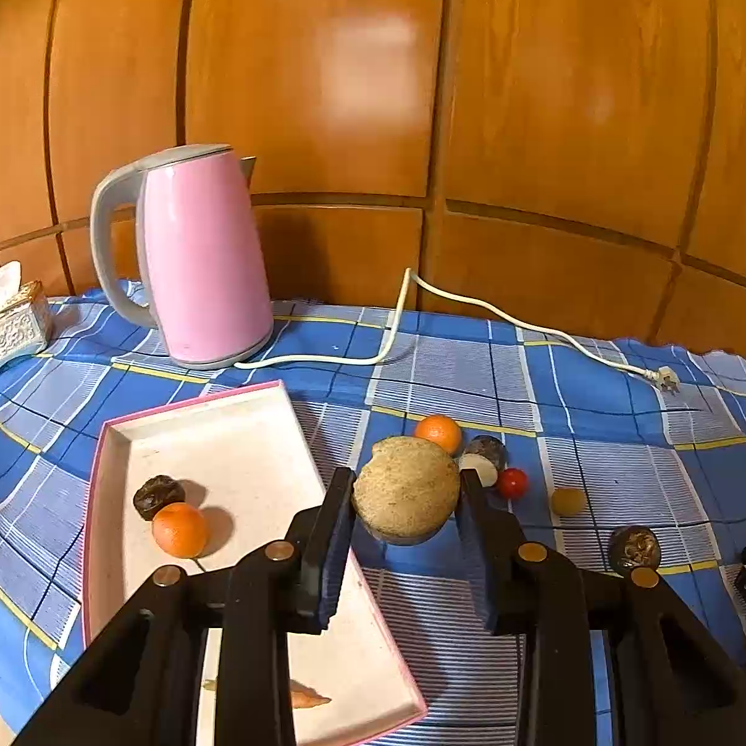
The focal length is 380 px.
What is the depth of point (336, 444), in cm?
32.0
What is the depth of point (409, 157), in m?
0.421
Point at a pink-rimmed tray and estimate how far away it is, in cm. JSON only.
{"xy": [233, 423], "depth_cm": 32.2}
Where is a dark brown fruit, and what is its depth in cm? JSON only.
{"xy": [632, 548], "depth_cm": 22.5}
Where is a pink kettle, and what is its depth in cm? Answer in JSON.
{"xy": [199, 257], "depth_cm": 32.1}
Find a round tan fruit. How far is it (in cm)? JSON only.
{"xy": [406, 494], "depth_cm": 9.9}
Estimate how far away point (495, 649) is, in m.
0.186
